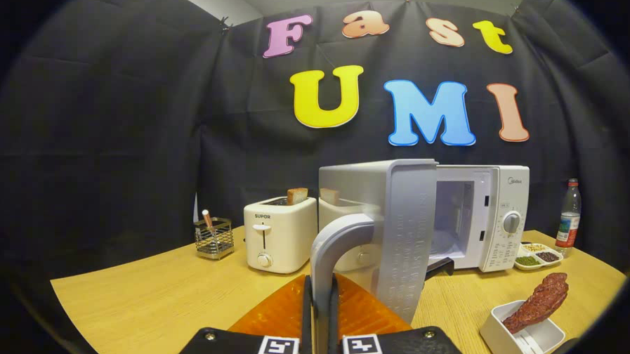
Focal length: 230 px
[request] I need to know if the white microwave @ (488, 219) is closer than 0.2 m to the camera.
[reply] no
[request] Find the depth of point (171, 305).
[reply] 0.283 m
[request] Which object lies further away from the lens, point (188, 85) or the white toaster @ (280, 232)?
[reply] point (188, 85)
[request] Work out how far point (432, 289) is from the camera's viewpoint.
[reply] 0.328 m
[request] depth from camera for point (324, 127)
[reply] 0.887 m
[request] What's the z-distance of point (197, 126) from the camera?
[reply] 0.965 m
